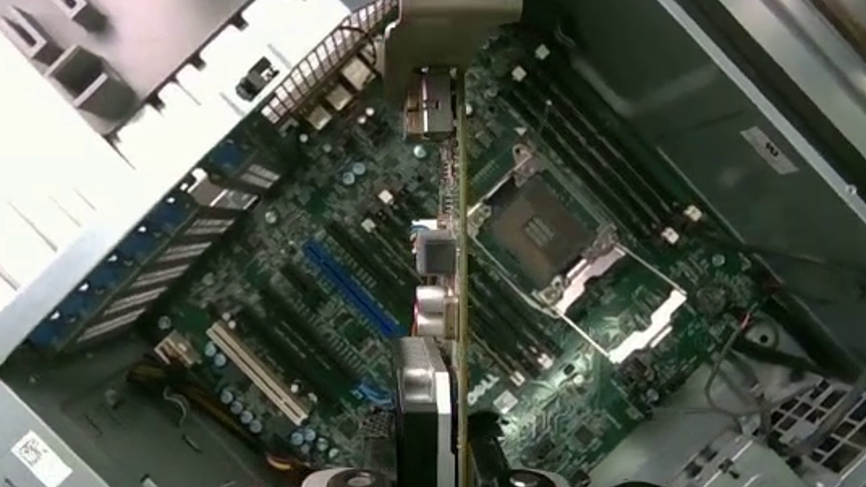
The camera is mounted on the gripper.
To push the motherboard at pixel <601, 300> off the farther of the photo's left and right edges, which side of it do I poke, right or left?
right
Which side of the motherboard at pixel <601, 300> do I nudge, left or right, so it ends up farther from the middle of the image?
left
